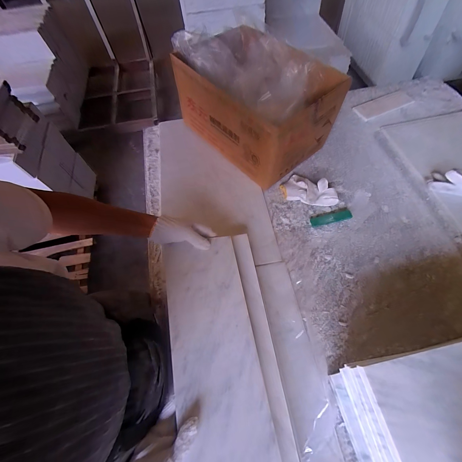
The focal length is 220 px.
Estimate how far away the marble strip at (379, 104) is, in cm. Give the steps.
Edge pixels: (357, 115), (408, 95)
Real size ≈ 20.8 cm
Apparent size = √((408 - 357)² + (115 - 95)²) = 55 px
Distance = focal length · real size / apparent size = 220 · 20.8 / 55 = 83.2 cm
